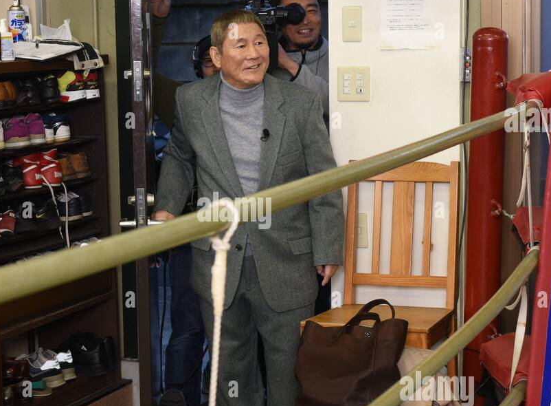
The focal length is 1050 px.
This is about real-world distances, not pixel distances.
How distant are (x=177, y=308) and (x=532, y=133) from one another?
204 centimetres

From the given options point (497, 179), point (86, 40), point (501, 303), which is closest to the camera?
point (501, 303)

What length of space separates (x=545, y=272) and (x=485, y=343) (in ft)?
1.68

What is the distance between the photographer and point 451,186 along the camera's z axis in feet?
12.6

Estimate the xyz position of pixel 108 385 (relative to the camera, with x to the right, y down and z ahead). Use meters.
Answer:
(-0.85, 0.93, 5.29)

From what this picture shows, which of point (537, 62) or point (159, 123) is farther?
point (159, 123)

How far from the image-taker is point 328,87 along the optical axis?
4.65m

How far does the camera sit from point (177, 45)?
5806mm

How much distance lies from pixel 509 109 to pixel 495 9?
1.45m

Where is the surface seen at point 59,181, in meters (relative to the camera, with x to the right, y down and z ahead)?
(-1.01, -0.10, 4.85)

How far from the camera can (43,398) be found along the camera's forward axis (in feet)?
15.8

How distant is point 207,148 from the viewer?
12.8ft

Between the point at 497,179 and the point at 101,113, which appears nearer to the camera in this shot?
the point at 497,179

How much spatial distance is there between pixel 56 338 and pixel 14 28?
5.13 feet

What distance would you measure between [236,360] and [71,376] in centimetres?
139

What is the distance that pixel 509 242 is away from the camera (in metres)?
3.81

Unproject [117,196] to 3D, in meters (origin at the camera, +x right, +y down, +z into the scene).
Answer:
(-0.80, -0.03, 5.28)

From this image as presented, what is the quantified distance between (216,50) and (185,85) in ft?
0.62

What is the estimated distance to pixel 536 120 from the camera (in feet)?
8.47

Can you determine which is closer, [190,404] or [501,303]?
[501,303]

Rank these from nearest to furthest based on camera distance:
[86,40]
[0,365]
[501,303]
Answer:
[501,303]
[0,365]
[86,40]

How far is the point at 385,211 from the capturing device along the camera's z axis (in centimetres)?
397

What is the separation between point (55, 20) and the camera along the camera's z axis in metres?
5.21
